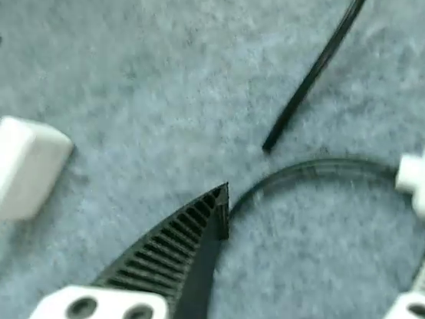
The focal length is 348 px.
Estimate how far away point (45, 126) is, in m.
0.17
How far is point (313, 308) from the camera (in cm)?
13.8
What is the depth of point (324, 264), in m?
0.14
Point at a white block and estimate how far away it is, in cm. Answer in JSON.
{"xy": [26, 166], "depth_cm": 16.3}
